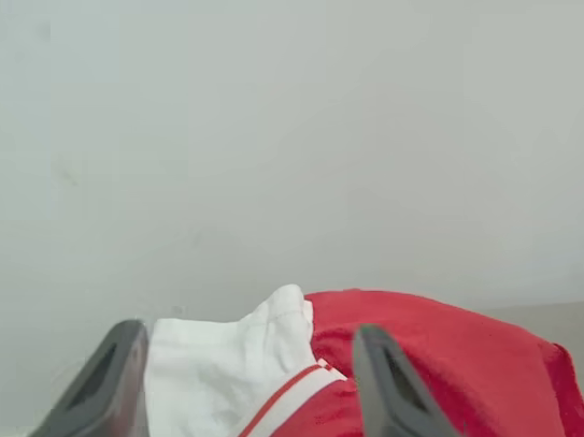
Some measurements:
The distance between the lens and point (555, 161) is 86.5 centimetres.
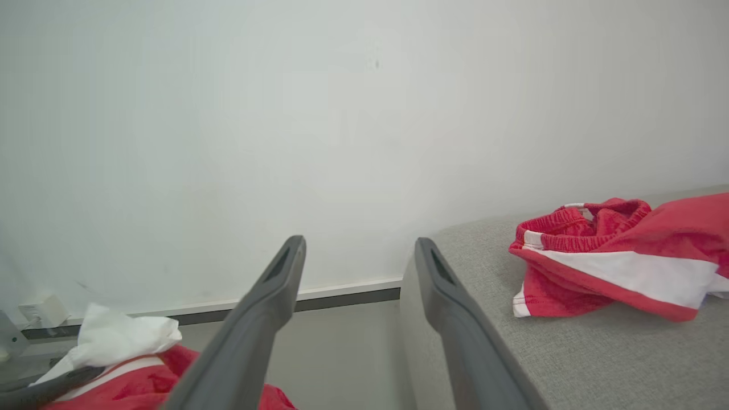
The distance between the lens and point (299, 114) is 57.7 centimetres.
